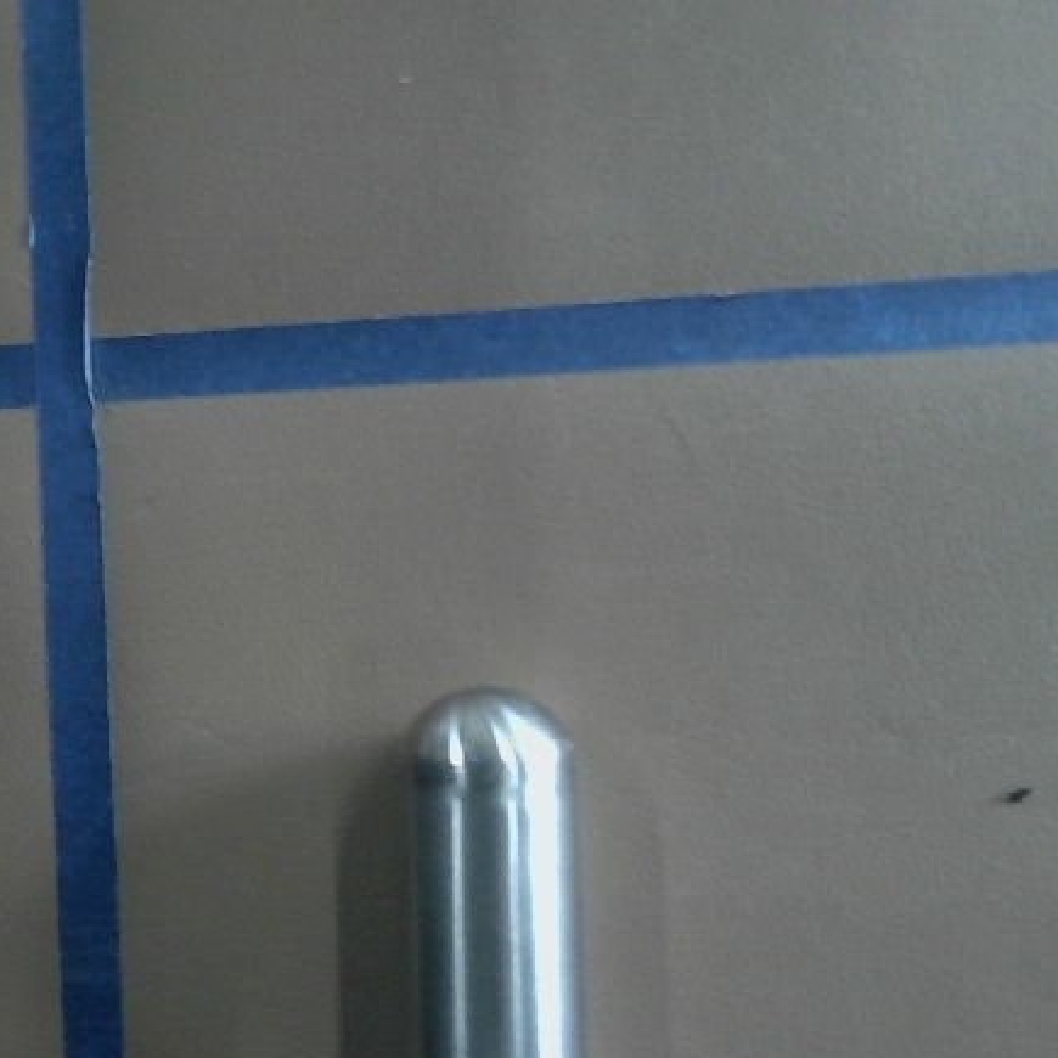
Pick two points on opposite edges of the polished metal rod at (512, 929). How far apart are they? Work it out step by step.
Physical span ~ 2.2 cm
Edges: (420, 932), (576, 927)
Apparent span = sqrt((576 - 420)**2 + (932 - 927)**2) = 156 px
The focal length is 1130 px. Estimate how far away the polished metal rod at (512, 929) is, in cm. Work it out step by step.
Depth = focal length * physical span / apparent span = 1130 * 2.2 / 156 = 15.9 cm
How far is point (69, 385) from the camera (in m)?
0.174
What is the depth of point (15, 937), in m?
0.176
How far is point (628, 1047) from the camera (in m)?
0.162
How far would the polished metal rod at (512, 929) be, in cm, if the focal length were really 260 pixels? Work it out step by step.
Depth = focal length * physical span / apparent span = 260 * 2.2 / 156 = 3.7 cm
